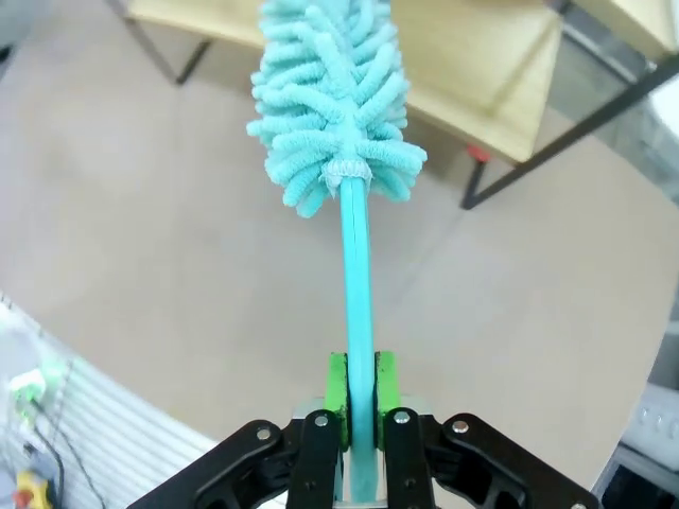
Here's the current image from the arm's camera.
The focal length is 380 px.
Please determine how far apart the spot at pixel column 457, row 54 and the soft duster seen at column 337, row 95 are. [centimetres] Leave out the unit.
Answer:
21.7
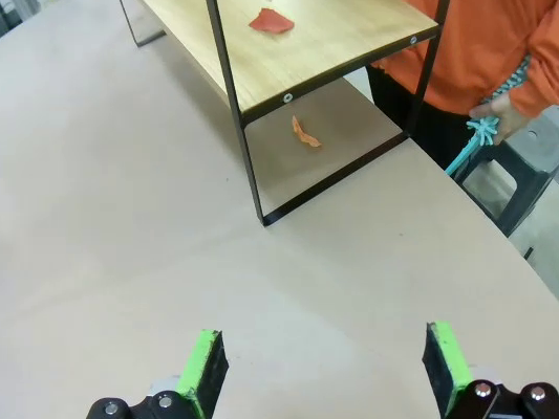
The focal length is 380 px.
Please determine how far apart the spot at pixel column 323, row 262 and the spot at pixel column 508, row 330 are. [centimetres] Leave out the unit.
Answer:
20.1
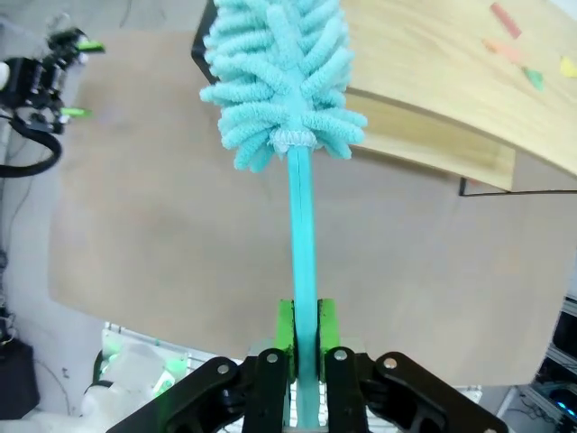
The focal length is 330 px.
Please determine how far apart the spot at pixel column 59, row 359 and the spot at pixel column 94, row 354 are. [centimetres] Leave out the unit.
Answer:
31.2
